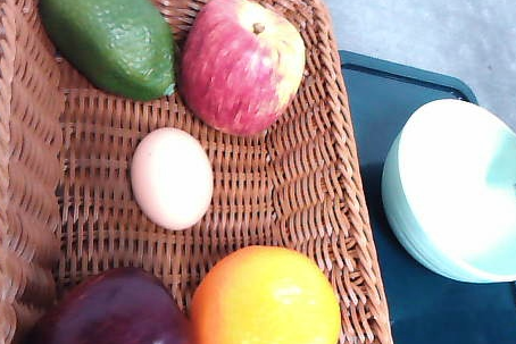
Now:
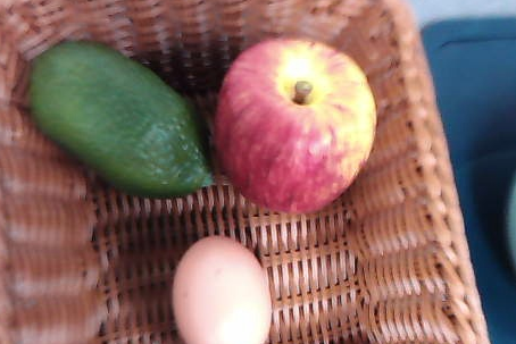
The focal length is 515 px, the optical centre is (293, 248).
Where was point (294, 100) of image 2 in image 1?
[253, 30]
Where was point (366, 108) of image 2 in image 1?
[301, 50]
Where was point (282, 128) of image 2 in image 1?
[245, 40]
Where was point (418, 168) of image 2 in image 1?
[329, 112]
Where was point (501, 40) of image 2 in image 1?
[378, 74]
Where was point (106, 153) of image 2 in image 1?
[103, 35]
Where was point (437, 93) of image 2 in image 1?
hidden
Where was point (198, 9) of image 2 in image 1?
out of view
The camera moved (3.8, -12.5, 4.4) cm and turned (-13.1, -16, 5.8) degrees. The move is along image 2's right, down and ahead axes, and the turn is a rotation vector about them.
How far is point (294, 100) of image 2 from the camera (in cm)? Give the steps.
Match in image 1: (253, 30)
Lens distortion: small
With the camera's turn undone = (253, 30) rotated by (13.1, 16, -5.8) degrees = (371, -133)
Parallax in y = -133 − 100 = -233 px
Pixels from centre = -133 − 248 = -381 px
Depth = (focal length × move down − pixels from centre × move ahead) / parallax = (515 × (-12.5) − (-381) × 4.4) / (-233) = (-6437.5 − (-1676.4)) / (-233) = -4761.1 / (-233) = 20.4 cm
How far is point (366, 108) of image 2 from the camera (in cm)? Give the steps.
Match in image 1: (301, 50)
Lens distortion: small
With the camera's turn undone = (301, 50) rotated by (13.1, 16, -5.8) degrees = (430, -122)
Parallax in y = -122 − 108 = -230 px
Pixels from centre = -122 − 248 = -370 px
Depth = (focal length × move down − pixels from centre × move ahead) / parallax = (515 × (-12.5) − (-370) × 4.4) / (-230) = (-6437.5 − (-1628)) / (-230) = -4809.5 / (-230) = 20.9 cm
